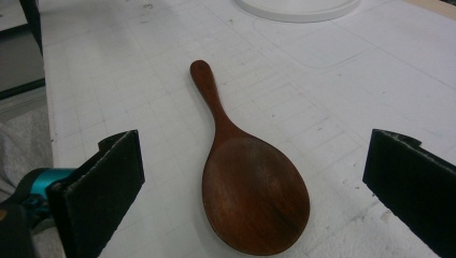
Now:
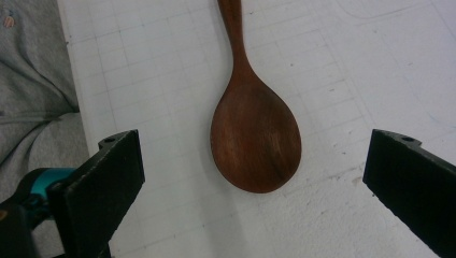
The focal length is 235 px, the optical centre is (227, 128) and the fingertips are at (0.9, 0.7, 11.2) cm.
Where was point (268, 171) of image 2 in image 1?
[277, 225]
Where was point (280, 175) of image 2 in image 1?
[292, 226]
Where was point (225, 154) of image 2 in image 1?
[222, 215]
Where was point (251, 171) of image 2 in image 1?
[257, 230]
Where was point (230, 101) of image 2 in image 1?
[218, 158]
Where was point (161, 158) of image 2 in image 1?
[150, 239]
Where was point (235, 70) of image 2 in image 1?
[217, 128]
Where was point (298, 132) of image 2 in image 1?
[299, 175]
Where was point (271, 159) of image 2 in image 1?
[277, 211]
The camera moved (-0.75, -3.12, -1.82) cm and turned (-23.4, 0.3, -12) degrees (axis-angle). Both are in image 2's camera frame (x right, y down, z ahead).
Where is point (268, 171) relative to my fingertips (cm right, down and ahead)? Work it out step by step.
Same point in image 1: (277, 225)
Lens distortion: small
Corrected for the turn = (277, 225) rotated by (23.4, -0.3, 12) degrees = (262, 132)
Parallax in y = 132 - 171 = -39 px
Pixels from centre = 132 - 128 = 4 px
Depth = (focal length * move down - pixels from centre * move ahead) / parallax = (235 * (-3.12) - 4 * (-1.82)) / (-39) = (-733.2 - (-7.28)) / (-39) = -725.92 / (-39) = 18.6 cm
Right of the camera = (x - centre x) * depth / focal length = (268 - 227) * 18.6 / 235 = 3.2 cm
Down from the camera = (y - centre y) * depth / focal length = (171 - 128) * 18.6 / 235 = 3.4 cm
From the fingertips = (right, down, depth) - fingertips = (3.2, 3.4, 18.6) - (0.9, 0.7, 11.2) = (2.3, 2.7, 7.4) cm
Would closing now pinch that exact spot? no
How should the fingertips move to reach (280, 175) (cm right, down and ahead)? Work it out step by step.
Same point in image 1: (292, 226)
Lens distortion: small
Corrected for the turn = (292, 226) rotated by (23.4, -0.3, 12) degrees = (275, 135)
Parallax in y = 135 - 175 = -40 px
Pixels from centre = 135 - 128 = 7 px
Depth = (focal length * move down - pixels from centre * move ahead) / parallax = (235 * (-3.12) - 7 * (-1.82)) / (-40) = (-733.2 - (-12.74)) / (-40) = -720.46 / (-40) = 18.0 cm
Right of the camera = (x - centre x) * depth / focal length = (280 - 227) * 18.0 / 235 = 4.1 cm
Down from the camera = (y - centre y) * depth / focal length = (175 - 128) * 18.0 / 235 = 3.6 cm
From the fingertips = (right, down, depth) - fingertips = (4.1, 3.6, 18.0) - (0.9, 0.7, 11.2) = (3.2, 2.9, 6.8) cm
Would closing now pinch that exact spot? no
